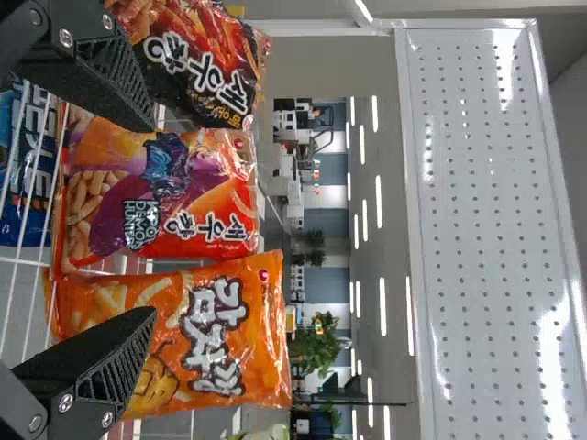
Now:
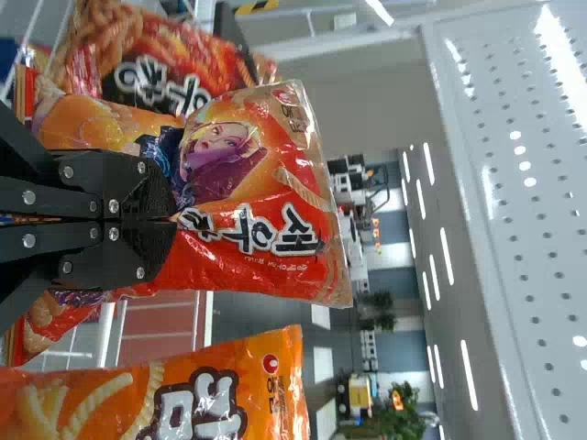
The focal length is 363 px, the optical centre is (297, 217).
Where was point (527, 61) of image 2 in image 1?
[466, 78]
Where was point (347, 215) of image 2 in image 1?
[290, 154]
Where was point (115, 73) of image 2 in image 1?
[144, 44]
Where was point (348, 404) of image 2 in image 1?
hidden
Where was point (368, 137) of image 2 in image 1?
[322, 83]
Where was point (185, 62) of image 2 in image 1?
[202, 39]
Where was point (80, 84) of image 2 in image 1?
hidden
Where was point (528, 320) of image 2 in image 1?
[435, 266]
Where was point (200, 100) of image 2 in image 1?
[213, 75]
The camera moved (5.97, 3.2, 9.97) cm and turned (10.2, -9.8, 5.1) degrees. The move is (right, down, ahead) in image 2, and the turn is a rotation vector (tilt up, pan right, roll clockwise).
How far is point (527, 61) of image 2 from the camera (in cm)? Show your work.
Same point in image 1: (466, 78)
Lens distortion: small
Without the rotation = (466, 78) rotated by (-10.2, 9.8, -5.1) degrees = (525, 121)
Parallax in y = 121 - 61 = 60 px
Pixels from centre = 121 - 217 = -96 px
Depth = (focal length × move down - pixels from centre × move ahead) / parallax = (363 × 3.2 - (-96) × 9.97) / 60 = (1161.6 - (-957.12)) / 60 = 2118.72 / 60 = 35.3 cm
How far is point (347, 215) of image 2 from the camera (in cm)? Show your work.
Same point in image 1: (290, 154)
Lens distortion: small
Without the rotation = (290, 154) rotated by (-10.2, 9.8, -5.1) degrees = (350, 217)
Parallax in x = 350 - 347 = 3 px, too small to triangulate
Estimated depth ≈ 683.4 cm
